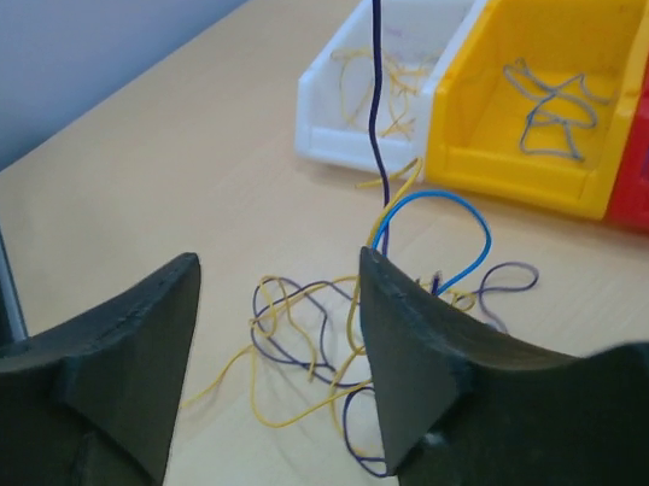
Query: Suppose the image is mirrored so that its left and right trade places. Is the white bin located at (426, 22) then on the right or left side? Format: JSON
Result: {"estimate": "left"}
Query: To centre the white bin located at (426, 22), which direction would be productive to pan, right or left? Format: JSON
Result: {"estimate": "right"}
